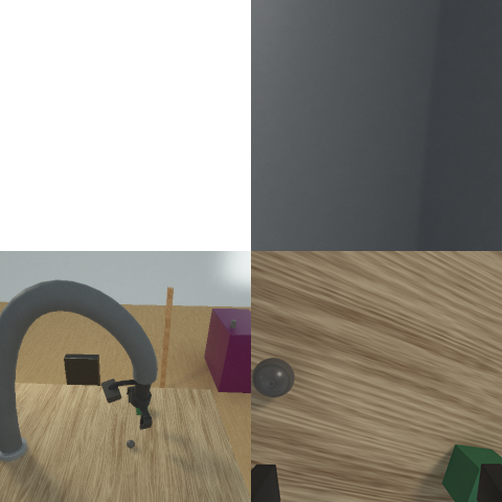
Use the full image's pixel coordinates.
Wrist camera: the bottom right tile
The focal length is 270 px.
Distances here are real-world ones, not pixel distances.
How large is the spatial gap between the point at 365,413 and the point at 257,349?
0.090 metres

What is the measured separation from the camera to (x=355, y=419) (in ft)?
0.679

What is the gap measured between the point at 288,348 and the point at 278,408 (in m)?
0.044

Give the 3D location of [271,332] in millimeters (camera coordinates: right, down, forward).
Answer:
(-70, -29, 178)

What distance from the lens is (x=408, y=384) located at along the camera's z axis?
20.9 centimetres

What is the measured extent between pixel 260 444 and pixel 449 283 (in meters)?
0.182

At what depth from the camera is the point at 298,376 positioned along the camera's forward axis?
0.189 meters

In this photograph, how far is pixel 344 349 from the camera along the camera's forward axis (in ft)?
0.627

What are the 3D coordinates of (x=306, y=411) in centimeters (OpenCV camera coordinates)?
(-5.2, 2.6, 19.7)

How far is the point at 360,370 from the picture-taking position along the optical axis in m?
0.198

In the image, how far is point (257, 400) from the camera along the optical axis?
0.615ft

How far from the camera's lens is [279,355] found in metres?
0.183

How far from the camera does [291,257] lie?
0.169m

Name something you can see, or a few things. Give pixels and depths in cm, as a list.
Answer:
- ball [273,377]: 16.1 cm
- block [468,470]: 20.9 cm
